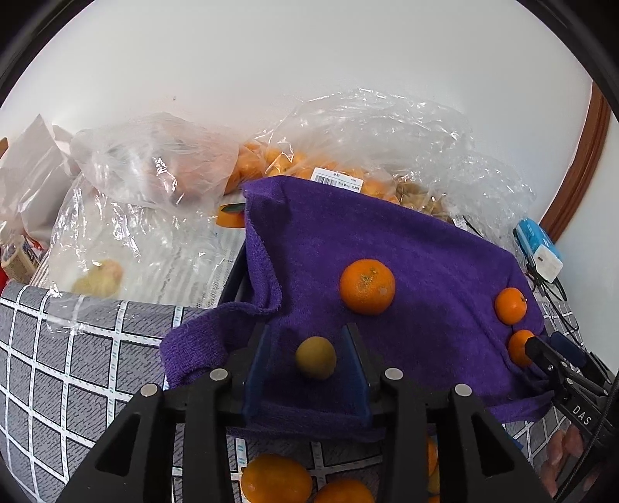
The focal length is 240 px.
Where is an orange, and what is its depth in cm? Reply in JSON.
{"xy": [366, 283], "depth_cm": 15.4}
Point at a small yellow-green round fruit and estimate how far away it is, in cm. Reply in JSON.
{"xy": [314, 357], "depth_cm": 12.1}
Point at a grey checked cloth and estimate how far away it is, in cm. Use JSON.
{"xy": [110, 344], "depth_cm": 10.9}
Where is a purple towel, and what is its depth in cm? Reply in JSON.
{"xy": [441, 332], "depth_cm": 17.1}
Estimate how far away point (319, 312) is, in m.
0.163
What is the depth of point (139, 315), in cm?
12.8
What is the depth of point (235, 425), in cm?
6.4
